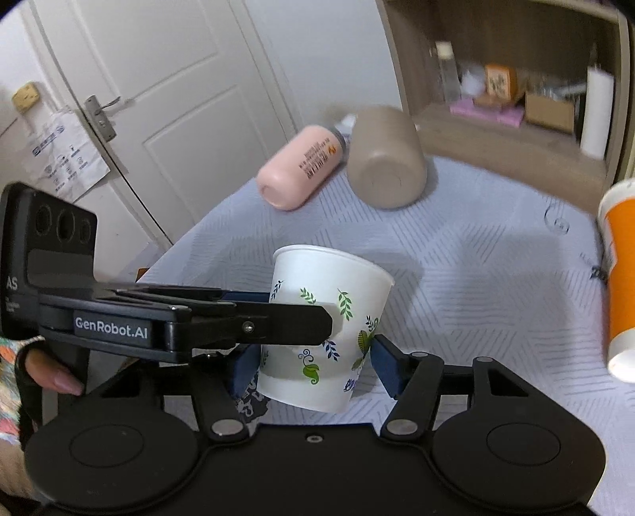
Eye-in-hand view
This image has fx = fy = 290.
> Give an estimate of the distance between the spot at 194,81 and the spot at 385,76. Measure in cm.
75.8 cm.
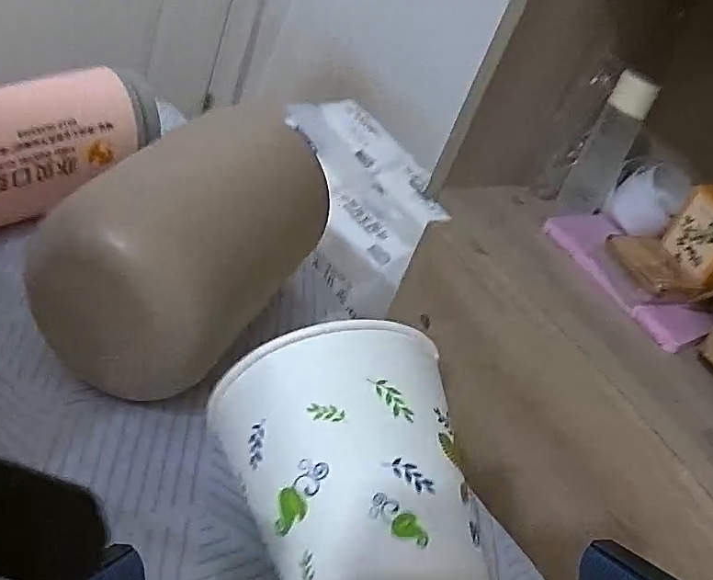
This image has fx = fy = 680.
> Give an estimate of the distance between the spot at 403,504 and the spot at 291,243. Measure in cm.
11.1 cm.
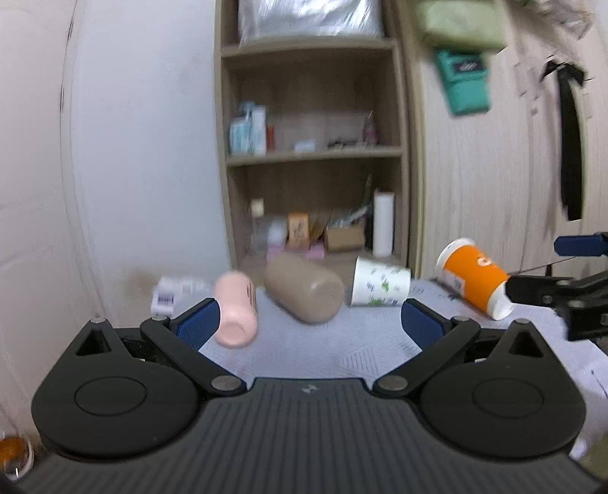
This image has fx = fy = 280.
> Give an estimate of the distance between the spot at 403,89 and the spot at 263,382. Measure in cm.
76.0 cm.
